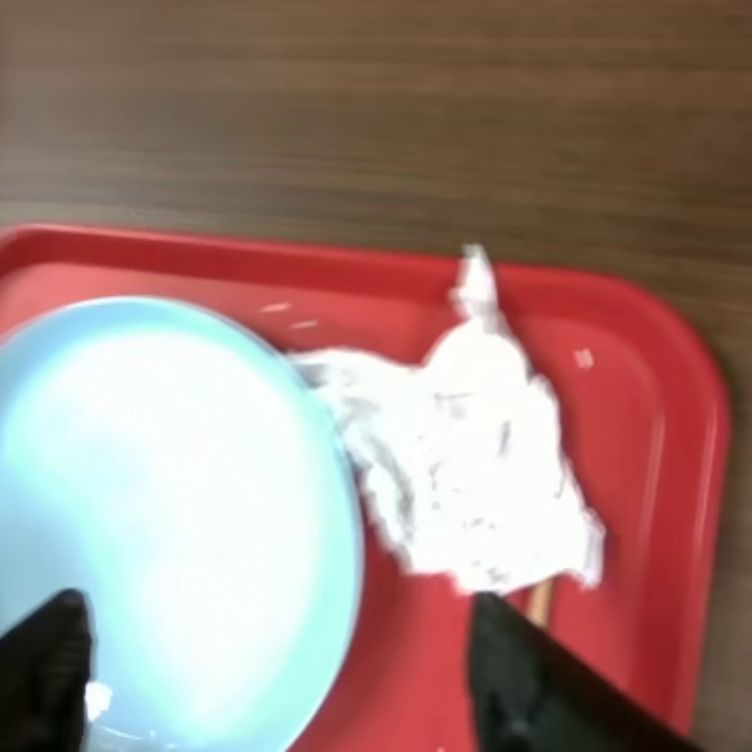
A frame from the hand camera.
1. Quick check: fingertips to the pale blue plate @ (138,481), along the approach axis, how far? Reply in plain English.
Only counting the approach direction, the pale blue plate is forward of the fingertip plane by 15.7 centimetres.
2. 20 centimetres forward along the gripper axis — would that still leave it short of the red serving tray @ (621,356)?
no
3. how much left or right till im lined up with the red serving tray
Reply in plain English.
The side offset from the fingertips to the red serving tray works out to 11.5 centimetres right.
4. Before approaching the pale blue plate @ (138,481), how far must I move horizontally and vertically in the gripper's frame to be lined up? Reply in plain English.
Aligning the claw with the pale blue plate @ (138,481) in the gripper's own frame takes 5.7 centimetres left and 8.1 centimetres down.
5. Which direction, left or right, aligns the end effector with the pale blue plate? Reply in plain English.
In the photo, the pale blue plate is found to the left of the gripper.
